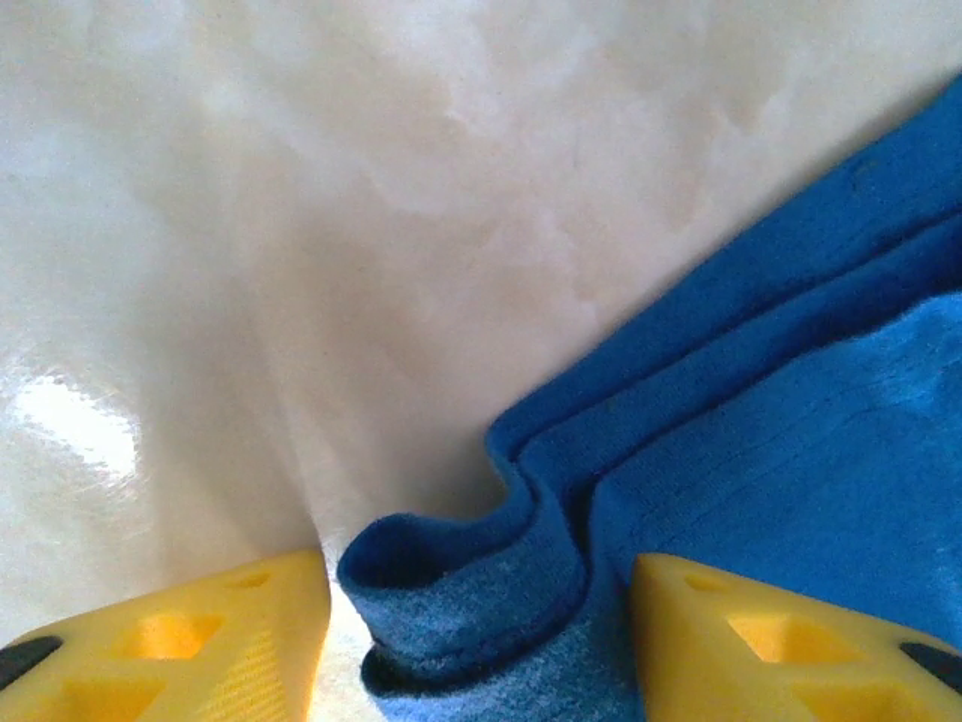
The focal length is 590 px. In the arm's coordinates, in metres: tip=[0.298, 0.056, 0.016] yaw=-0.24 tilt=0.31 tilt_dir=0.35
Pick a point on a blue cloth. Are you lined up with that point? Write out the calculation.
Blue cloth: pixel (762, 429)
Going straight down, the gripper lands at: (476, 581)
Error right in the image ≈ 0.048 m
Error up in the image ≈ 0.023 m
Image right, in the arm's axes = (cos(yaw), sin(yaw)) = (cos(-0.24), sin(-0.24)) = (0.971, -0.238)
Image up, in the arm's axes = (-sin(yaw), cos(yaw)) = (0.238, 0.971)
Move = error right × image right + error up × image up = 0.048 × (0.971, -0.238) + 0.023 × (0.238, 0.971) = (0.052, 0.011) m
Target = tip + move = (0.298, 0.056) + (0.052, 0.011) = (0.350, 0.067) m
Distance to move = √(0.052² + 0.011²) = 0.053 m
Lined up (within 0.02 m)? 0.053 ≥ 0.02, so no
